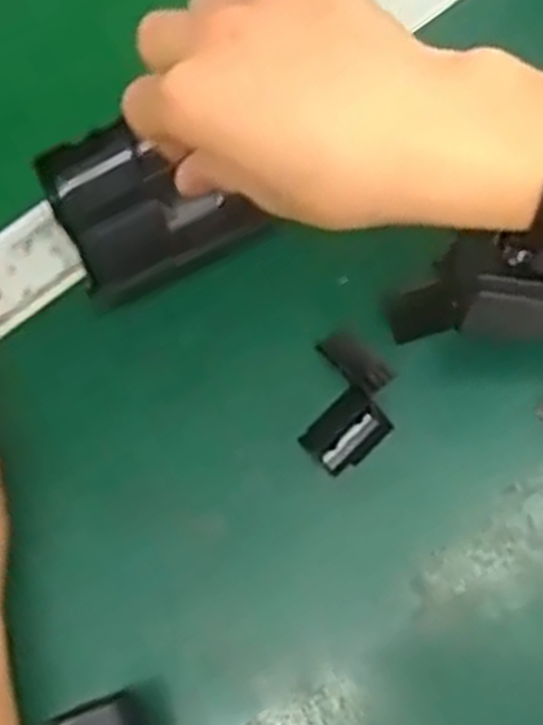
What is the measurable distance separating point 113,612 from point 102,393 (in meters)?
0.089

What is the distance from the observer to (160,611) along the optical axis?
40.4 centimetres

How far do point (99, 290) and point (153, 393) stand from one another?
48mm

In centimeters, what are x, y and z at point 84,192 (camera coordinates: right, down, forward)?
(-7.9, -7.2, 43.9)

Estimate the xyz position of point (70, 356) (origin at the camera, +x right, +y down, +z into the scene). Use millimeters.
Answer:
(-82, -2, 417)

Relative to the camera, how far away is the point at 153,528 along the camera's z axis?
414 millimetres

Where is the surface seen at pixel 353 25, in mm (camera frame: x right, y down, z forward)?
(27, -109, 330)

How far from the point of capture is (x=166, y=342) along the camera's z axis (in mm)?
428

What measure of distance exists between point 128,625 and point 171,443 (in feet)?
0.252

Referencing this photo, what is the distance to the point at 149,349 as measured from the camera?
1.397 feet

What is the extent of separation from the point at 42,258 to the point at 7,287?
20 millimetres

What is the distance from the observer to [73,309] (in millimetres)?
419

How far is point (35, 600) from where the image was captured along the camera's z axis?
387 millimetres

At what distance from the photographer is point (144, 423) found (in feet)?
1.386

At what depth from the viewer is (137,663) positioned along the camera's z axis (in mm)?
393

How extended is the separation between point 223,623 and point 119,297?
14.2 centimetres

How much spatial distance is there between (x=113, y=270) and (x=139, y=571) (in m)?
0.125

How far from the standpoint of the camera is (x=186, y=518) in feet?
1.374
